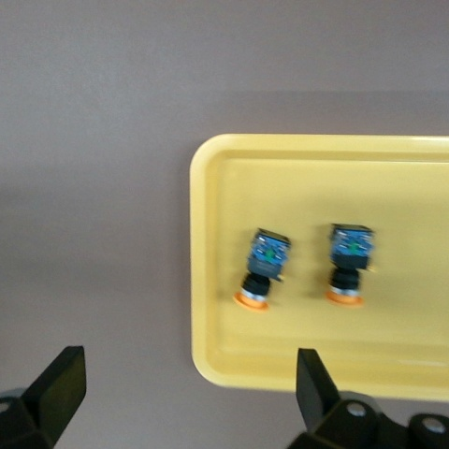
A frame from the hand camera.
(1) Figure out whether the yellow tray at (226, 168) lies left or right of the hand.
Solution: right
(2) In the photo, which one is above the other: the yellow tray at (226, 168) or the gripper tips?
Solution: the yellow tray at (226, 168)
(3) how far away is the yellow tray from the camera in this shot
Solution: about 364 mm
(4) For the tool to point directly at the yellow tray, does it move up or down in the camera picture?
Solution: up
